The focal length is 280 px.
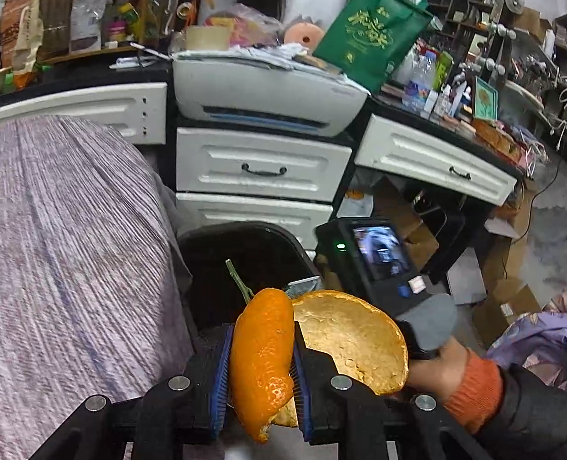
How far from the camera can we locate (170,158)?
62.8 cm

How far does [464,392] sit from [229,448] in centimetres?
71.1

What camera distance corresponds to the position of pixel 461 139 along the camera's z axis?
2.313 feet

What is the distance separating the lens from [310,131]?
2.088 feet

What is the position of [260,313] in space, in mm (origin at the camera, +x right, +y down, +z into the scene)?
(-9, 31, 101)

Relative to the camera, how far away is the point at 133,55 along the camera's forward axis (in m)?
0.543

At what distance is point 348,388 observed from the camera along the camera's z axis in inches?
2.75

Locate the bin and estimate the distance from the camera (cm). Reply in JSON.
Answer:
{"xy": [247, 250], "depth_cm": 49.8}

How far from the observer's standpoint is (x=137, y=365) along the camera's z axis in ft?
0.371

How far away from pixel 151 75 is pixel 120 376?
0.590 meters

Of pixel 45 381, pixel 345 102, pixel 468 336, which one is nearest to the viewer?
pixel 45 381

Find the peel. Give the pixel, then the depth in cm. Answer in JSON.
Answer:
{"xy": [265, 355], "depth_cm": 8.7}

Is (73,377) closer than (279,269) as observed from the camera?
Yes

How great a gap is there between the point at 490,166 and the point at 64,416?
3.794ft

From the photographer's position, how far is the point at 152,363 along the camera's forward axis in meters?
0.117

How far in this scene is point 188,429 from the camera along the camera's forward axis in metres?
0.055

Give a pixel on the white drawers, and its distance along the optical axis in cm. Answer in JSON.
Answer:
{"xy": [260, 169], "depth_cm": 68.9}

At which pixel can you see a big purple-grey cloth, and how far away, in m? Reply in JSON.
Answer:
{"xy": [33, 273], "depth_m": 0.129}

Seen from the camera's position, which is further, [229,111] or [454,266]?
[454,266]

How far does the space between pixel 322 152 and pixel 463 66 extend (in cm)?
83.0

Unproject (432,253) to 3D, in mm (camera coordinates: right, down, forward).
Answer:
(658, 86, 1106)
